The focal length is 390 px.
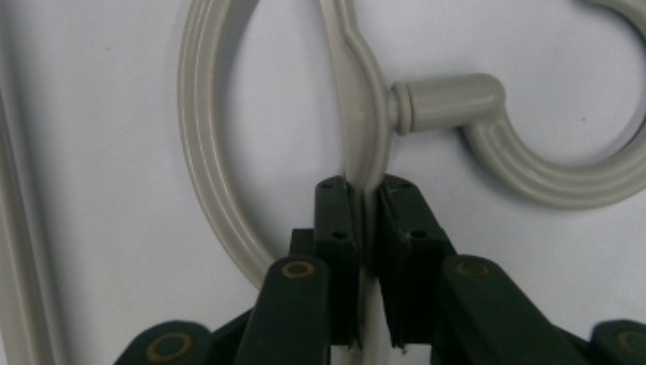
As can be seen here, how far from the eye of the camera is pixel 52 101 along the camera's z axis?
0.123 meters

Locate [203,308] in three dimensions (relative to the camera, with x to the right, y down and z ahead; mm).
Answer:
(-38, 40, 123)

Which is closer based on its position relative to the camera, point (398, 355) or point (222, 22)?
point (222, 22)

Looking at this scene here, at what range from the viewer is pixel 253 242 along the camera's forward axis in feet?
0.343

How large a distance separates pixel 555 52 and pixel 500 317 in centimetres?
10.4

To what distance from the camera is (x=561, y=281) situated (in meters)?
0.138

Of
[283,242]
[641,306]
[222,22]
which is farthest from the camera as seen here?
[641,306]

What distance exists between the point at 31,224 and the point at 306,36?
0.312 ft

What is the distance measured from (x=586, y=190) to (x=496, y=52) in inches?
2.00

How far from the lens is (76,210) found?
12.7 centimetres

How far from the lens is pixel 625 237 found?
0.135 m

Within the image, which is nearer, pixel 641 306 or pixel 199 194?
pixel 199 194

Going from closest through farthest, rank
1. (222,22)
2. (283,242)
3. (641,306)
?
(222,22) → (283,242) → (641,306)

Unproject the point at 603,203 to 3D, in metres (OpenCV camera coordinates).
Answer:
(0.081, 0.006, 0.110)

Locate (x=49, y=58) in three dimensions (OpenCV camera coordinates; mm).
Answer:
(-86, -39, 121)

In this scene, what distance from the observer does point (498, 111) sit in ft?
0.319

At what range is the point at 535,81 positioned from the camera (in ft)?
0.416

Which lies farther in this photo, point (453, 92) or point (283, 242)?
point (283, 242)

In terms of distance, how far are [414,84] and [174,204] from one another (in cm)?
8.4

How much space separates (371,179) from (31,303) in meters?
0.102

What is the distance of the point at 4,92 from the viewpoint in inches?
3.98

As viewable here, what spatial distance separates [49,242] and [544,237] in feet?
0.541

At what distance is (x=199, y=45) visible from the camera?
0.096m
